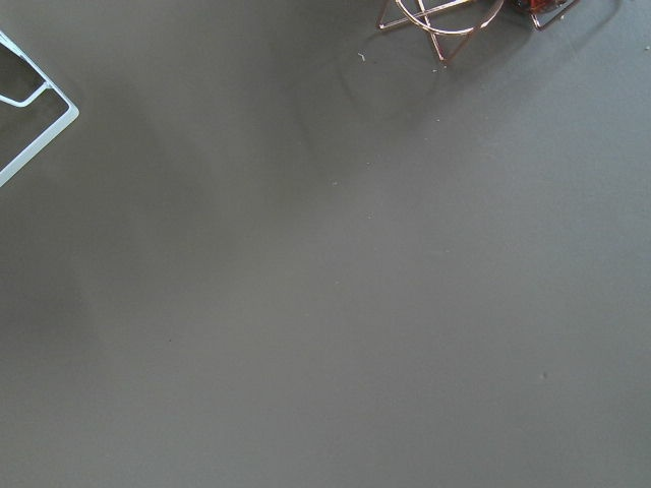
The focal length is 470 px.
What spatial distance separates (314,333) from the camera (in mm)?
374

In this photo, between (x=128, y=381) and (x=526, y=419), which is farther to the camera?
(x=526, y=419)

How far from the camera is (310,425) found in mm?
373

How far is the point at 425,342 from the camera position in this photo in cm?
38.2

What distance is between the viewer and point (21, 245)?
1.164 ft

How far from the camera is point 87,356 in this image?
1.175 ft

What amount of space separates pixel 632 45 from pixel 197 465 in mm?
498

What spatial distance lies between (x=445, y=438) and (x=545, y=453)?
8.8 cm

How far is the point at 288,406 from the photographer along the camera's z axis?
0.371m

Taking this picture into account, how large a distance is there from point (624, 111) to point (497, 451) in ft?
1.002

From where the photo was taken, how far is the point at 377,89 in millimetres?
381

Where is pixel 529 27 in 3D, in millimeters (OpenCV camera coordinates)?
(170, -183, 394)

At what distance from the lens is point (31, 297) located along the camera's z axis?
35.5 cm

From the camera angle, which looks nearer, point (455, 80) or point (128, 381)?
point (128, 381)

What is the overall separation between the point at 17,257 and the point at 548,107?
43.8cm

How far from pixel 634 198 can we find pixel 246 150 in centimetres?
32.7

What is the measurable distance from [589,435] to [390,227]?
0.243 m

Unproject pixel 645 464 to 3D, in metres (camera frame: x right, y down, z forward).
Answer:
(0.272, 0.185, 0.399)

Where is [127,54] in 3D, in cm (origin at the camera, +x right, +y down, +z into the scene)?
(-15.3, -14.8, 36.3)

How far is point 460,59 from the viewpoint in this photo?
0.388m
